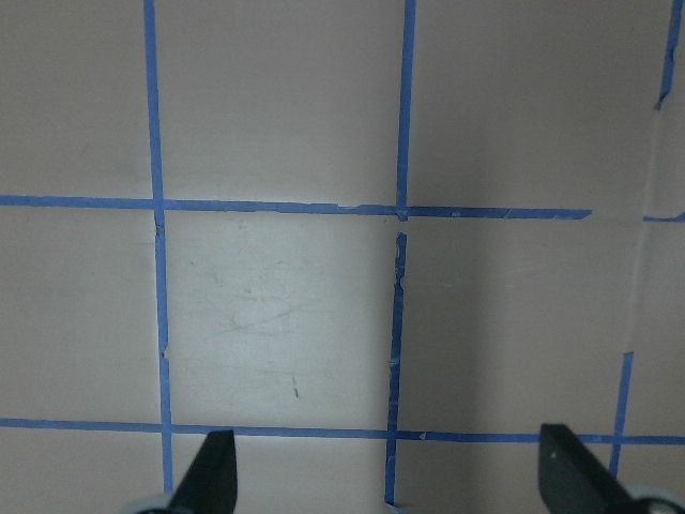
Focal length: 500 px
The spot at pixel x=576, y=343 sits 512 millimeters from the camera.
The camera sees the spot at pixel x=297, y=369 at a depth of 519 millimeters.
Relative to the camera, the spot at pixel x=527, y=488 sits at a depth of 542 millimeters.
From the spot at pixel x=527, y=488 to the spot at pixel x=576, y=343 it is 172 millimeters.
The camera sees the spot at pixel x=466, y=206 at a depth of 487 millimeters.
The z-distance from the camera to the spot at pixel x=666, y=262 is 496 millimeters.
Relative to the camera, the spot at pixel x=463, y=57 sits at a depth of 463 millimeters.
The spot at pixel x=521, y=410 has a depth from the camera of 525 millimeters.
